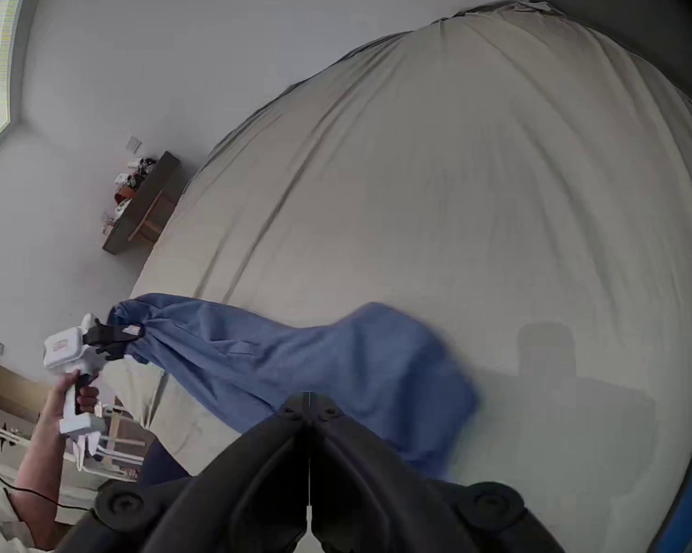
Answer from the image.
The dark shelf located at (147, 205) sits 136.3 centimeters from the camera.
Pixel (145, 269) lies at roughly 103.2 centimeters from the camera.
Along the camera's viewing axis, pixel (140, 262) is 196.4 centimeters out.
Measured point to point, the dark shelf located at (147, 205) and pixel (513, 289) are 189.8 centimeters apart.
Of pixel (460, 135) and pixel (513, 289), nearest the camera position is pixel (513, 289).
